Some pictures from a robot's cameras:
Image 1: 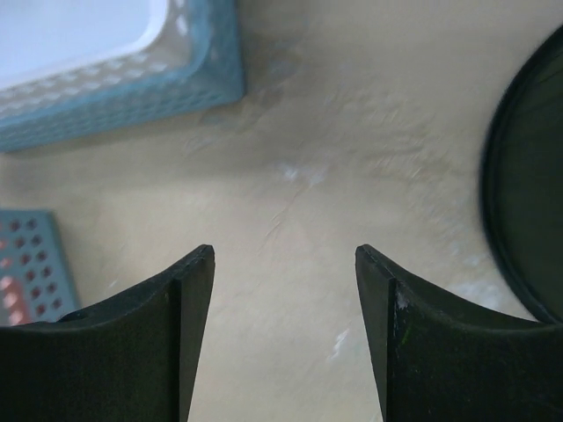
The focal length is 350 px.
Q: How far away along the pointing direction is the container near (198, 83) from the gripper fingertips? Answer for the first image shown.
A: 4.3 inches.
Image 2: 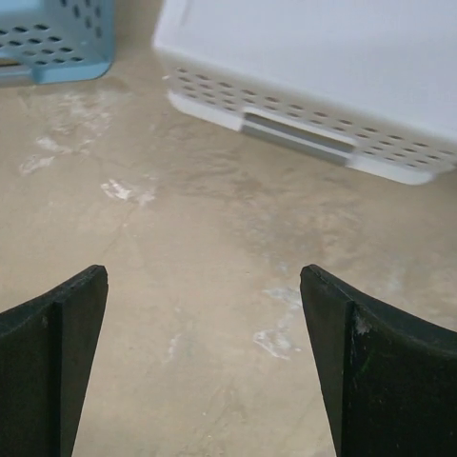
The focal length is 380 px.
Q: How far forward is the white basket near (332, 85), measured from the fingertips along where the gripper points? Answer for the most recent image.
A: 4.0 inches.
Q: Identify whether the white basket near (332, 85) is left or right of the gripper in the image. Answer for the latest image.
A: Right.
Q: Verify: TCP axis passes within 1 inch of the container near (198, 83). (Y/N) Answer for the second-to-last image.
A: N.
